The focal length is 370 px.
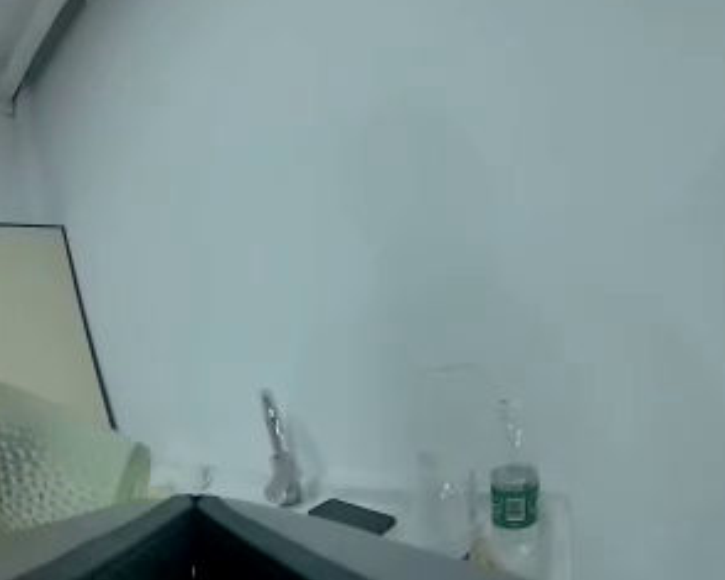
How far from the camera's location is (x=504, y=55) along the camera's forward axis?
602 mm

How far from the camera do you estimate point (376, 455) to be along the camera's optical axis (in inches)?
27.89

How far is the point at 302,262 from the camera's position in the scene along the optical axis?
765 millimetres

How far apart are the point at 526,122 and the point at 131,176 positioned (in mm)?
1044

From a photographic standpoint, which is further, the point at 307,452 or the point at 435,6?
the point at 307,452

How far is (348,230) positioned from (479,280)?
248mm

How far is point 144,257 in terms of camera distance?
97.8 cm

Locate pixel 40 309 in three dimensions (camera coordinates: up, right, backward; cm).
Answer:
(-5.8, -113.6, -99.9)

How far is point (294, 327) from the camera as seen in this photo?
2.553 feet

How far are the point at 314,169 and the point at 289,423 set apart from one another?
1.775 ft

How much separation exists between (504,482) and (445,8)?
2.478 feet

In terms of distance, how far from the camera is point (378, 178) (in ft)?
2.294

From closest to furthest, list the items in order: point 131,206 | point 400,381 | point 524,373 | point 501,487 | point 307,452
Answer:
point 501,487 → point 524,373 → point 400,381 → point 307,452 → point 131,206

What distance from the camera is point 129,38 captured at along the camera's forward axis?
989 millimetres

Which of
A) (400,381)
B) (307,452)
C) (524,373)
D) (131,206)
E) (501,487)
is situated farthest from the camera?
(131,206)

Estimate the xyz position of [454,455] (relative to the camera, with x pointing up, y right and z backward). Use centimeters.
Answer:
(-27.9, 17.3, -65.0)

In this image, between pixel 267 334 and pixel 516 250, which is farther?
pixel 267 334

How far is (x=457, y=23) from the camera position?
2.050 ft

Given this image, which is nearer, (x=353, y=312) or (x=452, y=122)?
(x=452, y=122)

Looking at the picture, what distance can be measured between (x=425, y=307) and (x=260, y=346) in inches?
14.69

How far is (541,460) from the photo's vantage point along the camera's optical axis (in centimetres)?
59.8

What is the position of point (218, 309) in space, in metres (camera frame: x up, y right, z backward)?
(-0.047, -0.346, -0.864)

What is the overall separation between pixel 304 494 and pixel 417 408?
30.3 cm
